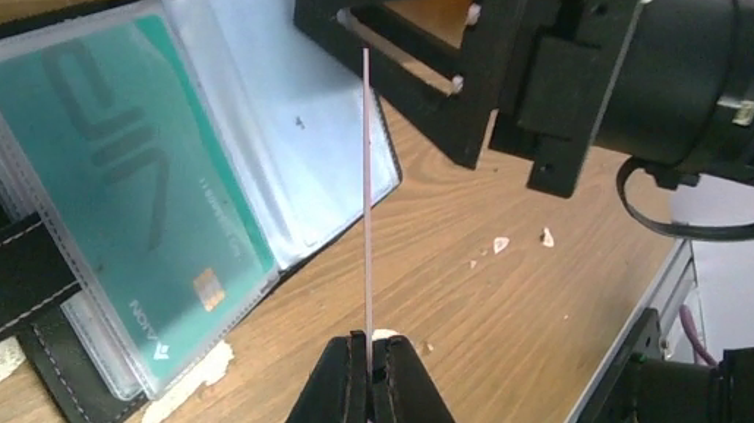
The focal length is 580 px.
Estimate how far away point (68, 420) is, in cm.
14.4
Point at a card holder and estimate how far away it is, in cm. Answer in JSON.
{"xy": [3, 277], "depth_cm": 12.5}
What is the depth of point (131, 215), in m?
0.148
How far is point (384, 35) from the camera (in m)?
0.224
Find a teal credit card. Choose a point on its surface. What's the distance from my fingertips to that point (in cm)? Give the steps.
Where the fingertips would meet: pixel (371, 371), depth ≈ 9.5 cm
Teal credit card: pixel (129, 173), depth ≈ 14.8 cm
Forward = object depth − fingertip depth = 14.8 − 9.5 = 5.3 cm
Right of the fingertips ≈ -6.2 cm
Down from the fingertips ≈ -3.2 cm
Total distance = √(forward² + right² + down²) = √(5.3² + (-6.2)² + (-3.2)²) = 8.8 cm
